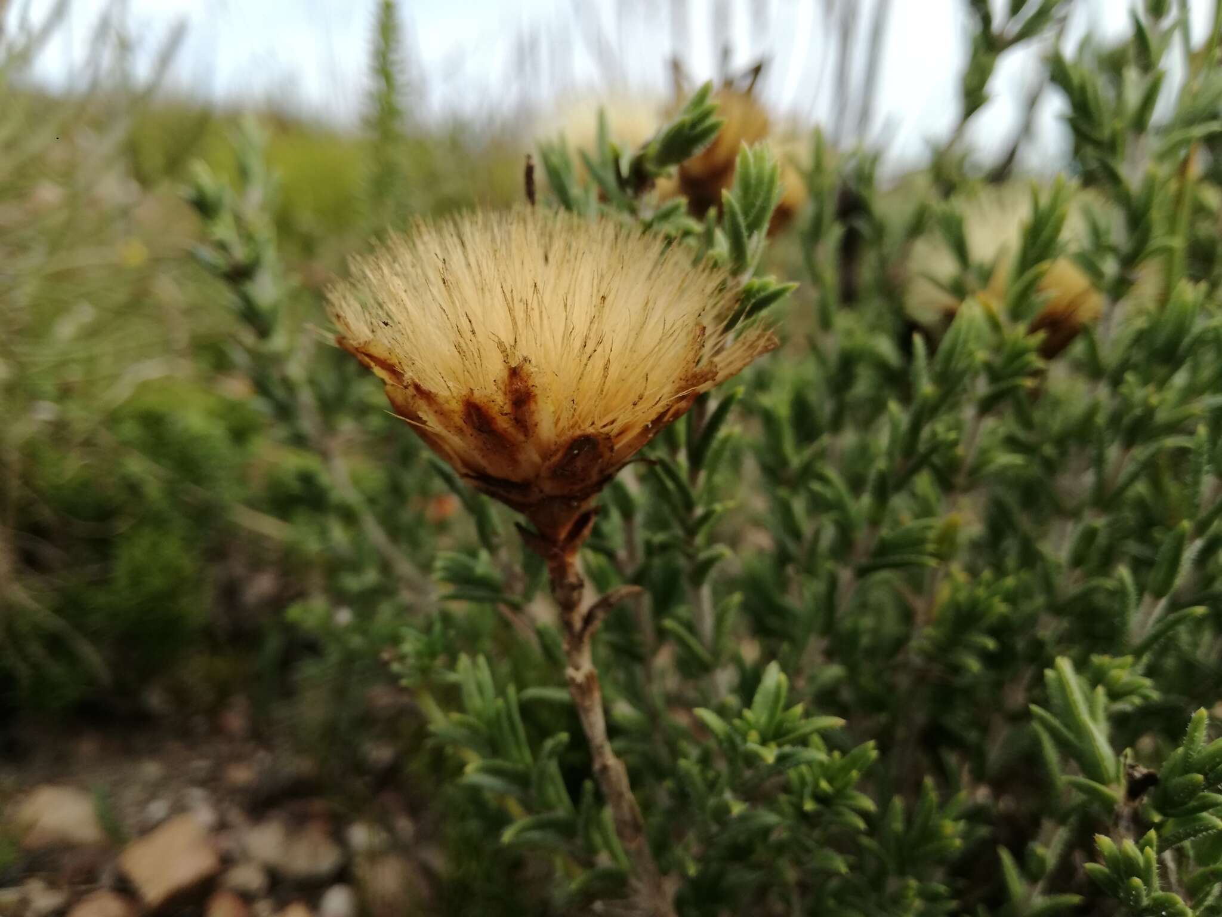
Hey, how wide's the small rock at pixel 170,861? Use a full sentence.
The real-world width of the small rock at pixel 170,861 is close to 0.030 metres.
What's the distance from my viewpoint to the small rock at pixel 170,861? Use a full sentence.
From the lens, the small rock at pixel 170,861 is about 0.385 metres away.
